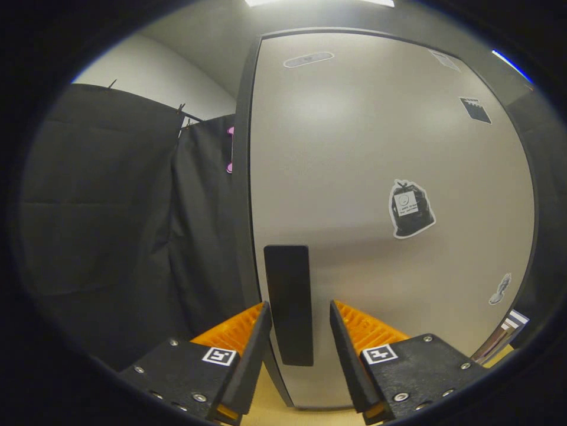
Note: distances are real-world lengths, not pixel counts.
range pixel (x=293, y=217) to pixel (x=162, y=251)	39.6 inches.
camera proximity pixel (x=162, y=251) vs pixel (x=311, y=99)	Pixel (x=311, y=99).
distance camera to the grey cabinet near (x=381, y=177)	5.3 inches.
pixel (x=219, y=136) behind pixel (x=289, y=339) (depth)	38.9 inches.
depth to pixel (x=277, y=176)	5.8 inches.
range the grey cabinet near (x=381, y=177) to pixel (x=311, y=99)	3.9 inches.
